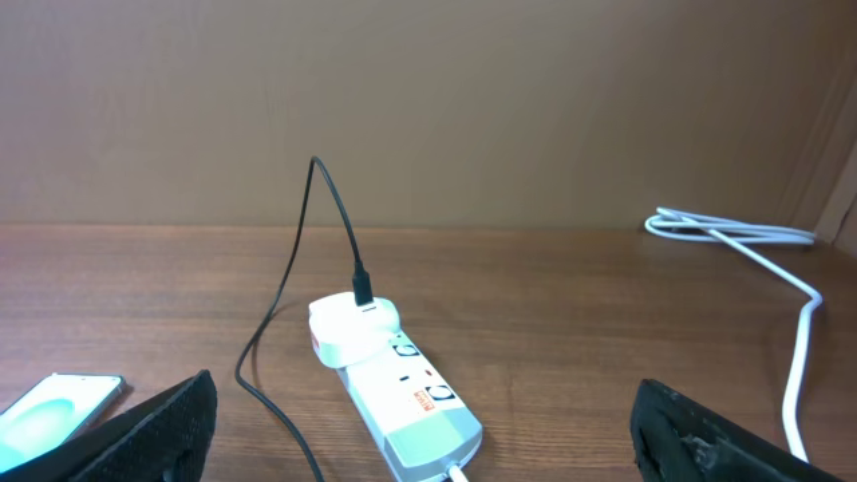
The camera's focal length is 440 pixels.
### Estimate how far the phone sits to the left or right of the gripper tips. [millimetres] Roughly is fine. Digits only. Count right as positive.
-274

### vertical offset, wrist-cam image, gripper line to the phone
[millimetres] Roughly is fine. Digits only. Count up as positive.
-177

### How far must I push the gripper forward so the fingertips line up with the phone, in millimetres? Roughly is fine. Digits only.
171

